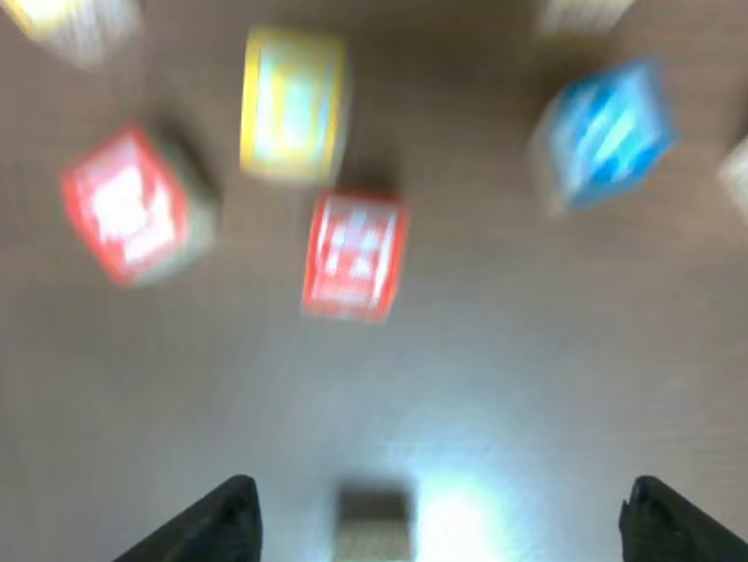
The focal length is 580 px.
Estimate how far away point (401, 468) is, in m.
0.23
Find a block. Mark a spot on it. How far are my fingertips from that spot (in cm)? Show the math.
Where the fingertips would meet: at (431, 510), depth ~ 9.5 cm
Block: at (140, 199), depth ~ 18.0 cm
Forward = object depth - fingertip depth = 18.0 - 9.5 = 8.5 cm
Right of the fingertips ~ -9.2 cm
Down from the fingertips ~ -6.7 cm
Straight-line distance = sqrt(forward**2 + right**2 + down**2) = sqrt(8.5**2 + (-9.2)**2 + (-6.7)**2) = 14.2 cm
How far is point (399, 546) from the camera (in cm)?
22.8
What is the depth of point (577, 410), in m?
0.23
